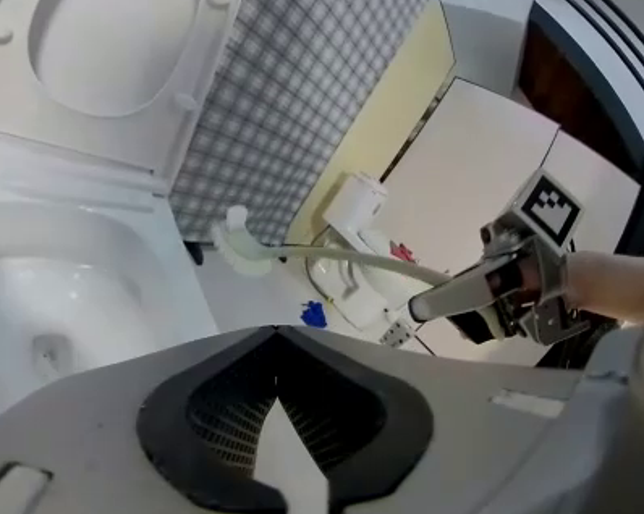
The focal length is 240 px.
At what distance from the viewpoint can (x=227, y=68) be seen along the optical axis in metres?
0.516

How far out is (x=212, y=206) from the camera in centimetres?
86.6

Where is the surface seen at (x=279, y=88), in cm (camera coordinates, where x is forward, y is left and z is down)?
(68.8, 12.4, -56.7)

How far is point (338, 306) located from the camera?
1402mm

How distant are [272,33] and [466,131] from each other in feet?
5.214

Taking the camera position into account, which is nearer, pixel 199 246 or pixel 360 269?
pixel 199 246

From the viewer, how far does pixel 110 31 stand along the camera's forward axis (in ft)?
0.563

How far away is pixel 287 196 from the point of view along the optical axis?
114.3 centimetres

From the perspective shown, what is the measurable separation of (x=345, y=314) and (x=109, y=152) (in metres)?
1.305

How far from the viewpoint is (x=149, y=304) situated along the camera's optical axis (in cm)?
29.6

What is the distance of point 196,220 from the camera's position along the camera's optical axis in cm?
86.0

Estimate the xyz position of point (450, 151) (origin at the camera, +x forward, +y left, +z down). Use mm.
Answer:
(1606, -949, -701)

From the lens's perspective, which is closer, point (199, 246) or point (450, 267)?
point (199, 246)

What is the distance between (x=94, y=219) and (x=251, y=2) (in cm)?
67.5

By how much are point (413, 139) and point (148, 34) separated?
182.7cm

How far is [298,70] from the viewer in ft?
2.245

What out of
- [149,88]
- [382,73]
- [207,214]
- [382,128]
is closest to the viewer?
[149,88]

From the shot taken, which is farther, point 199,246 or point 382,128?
point 382,128

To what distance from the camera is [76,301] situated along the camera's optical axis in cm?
28.0

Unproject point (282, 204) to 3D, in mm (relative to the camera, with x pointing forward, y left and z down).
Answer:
(1160, 188, -253)

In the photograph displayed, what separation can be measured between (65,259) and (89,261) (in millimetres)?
40

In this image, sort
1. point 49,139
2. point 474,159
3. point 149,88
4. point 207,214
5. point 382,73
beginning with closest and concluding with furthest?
point 49,139 < point 149,88 < point 207,214 < point 382,73 < point 474,159

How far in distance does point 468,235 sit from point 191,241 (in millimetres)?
1692
